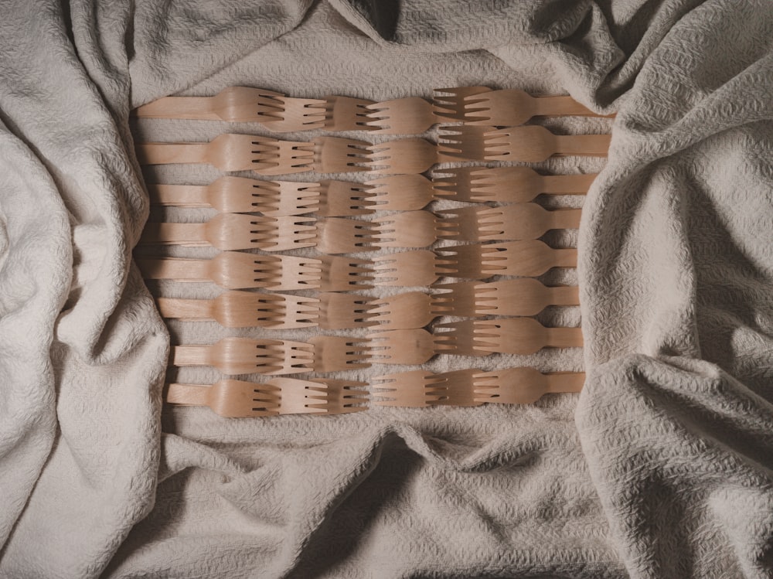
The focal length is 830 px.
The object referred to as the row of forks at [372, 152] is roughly 14.8 inches long.
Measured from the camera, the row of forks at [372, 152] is 26.5 inches away.
